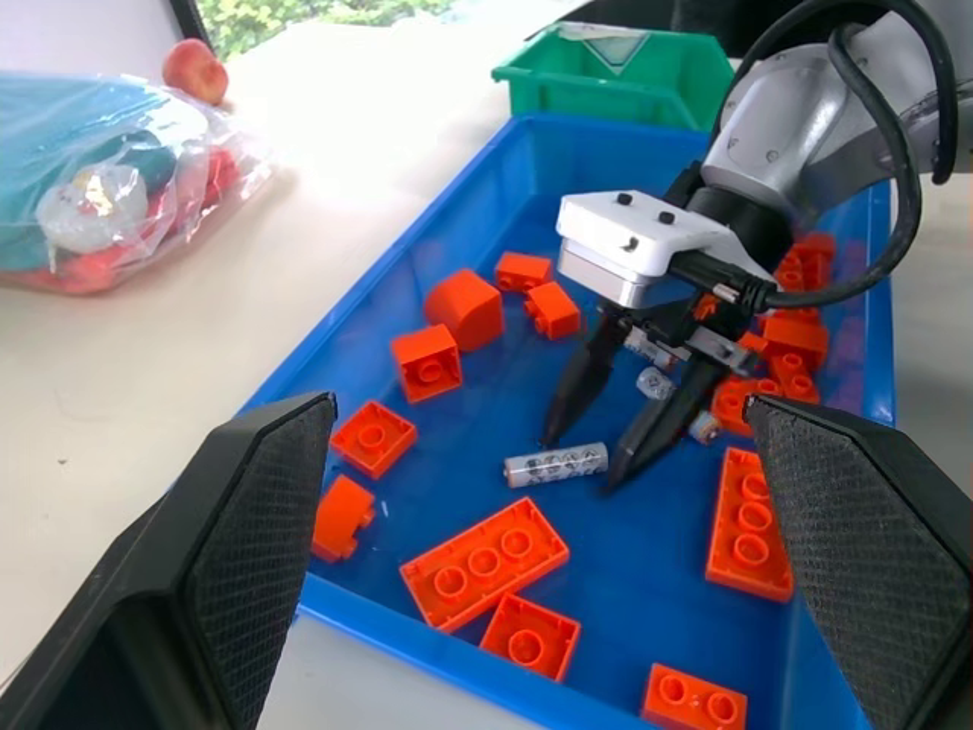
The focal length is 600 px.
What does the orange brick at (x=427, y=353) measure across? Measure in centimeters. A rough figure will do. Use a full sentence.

A gripper closing on the orange brick at (x=427, y=353) needs an opening of about 3 cm.

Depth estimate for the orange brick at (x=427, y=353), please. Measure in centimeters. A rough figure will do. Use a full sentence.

Measured from the camera, the orange brick at (x=427, y=353) is 28 cm away.

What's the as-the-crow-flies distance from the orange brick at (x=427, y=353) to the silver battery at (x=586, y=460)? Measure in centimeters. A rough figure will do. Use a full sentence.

The distance separating the orange brick at (x=427, y=353) and the silver battery at (x=586, y=460) is roughly 9 cm.

